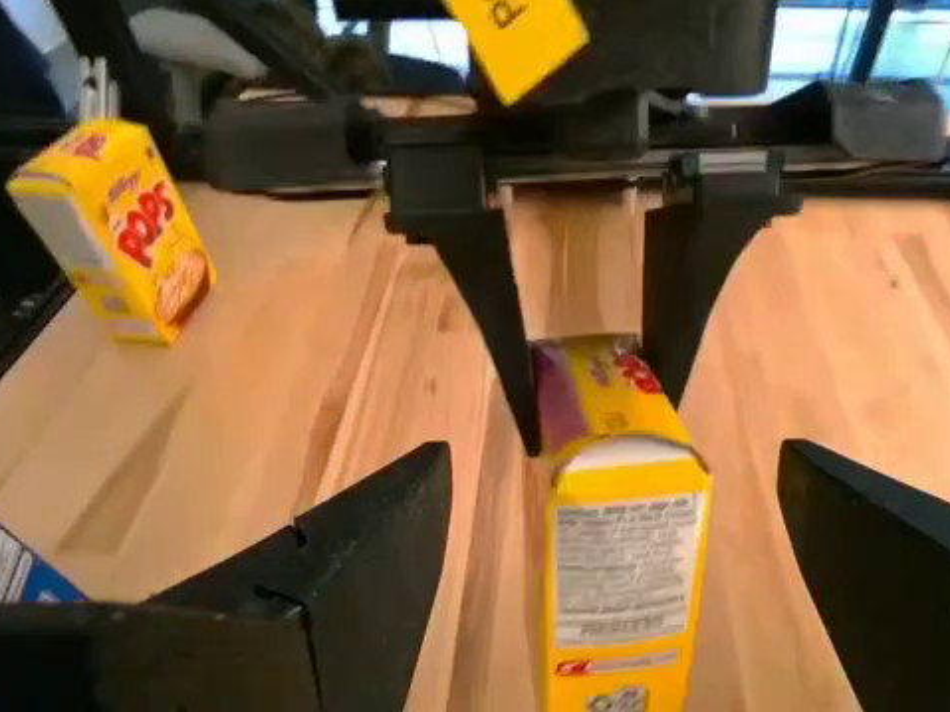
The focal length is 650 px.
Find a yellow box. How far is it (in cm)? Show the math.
Pixel: (94, 193)
Opposite edges: (68, 274), (177, 195)
Span in the image = sqrt((177 - 68)**2 + (274 - 195)**2) = 135 px
Physical span ~ 8.1 cm
Depth = focal length * physical span / span in the image = 650 * 8.1 / 135 = 39.0 cm
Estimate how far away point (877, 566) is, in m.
0.08
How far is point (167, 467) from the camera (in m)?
0.37
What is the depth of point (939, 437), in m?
0.39
